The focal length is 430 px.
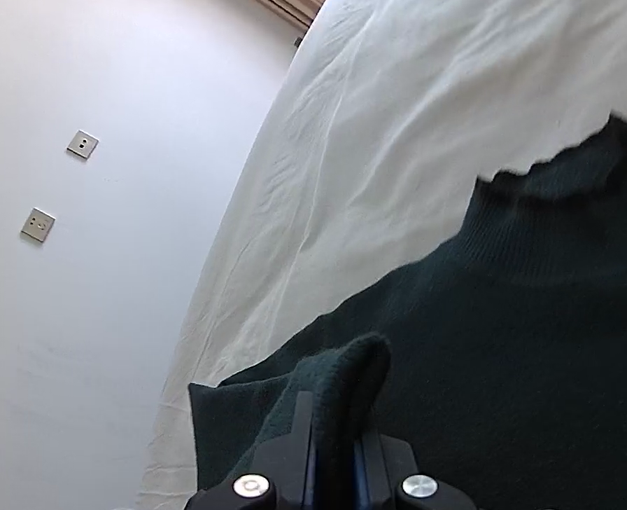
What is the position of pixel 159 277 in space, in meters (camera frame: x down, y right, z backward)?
(0.062, -0.471, -1.256)

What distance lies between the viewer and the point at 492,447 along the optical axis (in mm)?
163

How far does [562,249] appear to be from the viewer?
183 millimetres

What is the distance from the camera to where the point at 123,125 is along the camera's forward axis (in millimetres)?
1317

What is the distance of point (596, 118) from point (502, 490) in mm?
217

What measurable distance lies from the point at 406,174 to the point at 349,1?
72.7 centimetres

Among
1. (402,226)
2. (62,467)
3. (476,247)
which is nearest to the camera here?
(476,247)

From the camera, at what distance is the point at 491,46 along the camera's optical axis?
0.337 meters

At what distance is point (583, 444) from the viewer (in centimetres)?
13.1

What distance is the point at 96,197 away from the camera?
47.25 inches

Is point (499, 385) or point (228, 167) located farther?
point (228, 167)

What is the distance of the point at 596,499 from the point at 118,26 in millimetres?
1851

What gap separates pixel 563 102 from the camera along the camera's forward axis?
241mm

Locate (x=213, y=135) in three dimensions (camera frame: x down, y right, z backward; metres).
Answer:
(-0.449, -0.373, -1.535)

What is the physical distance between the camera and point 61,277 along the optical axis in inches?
42.27

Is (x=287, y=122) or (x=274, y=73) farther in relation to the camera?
(x=274, y=73)

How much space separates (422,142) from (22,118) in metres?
1.314
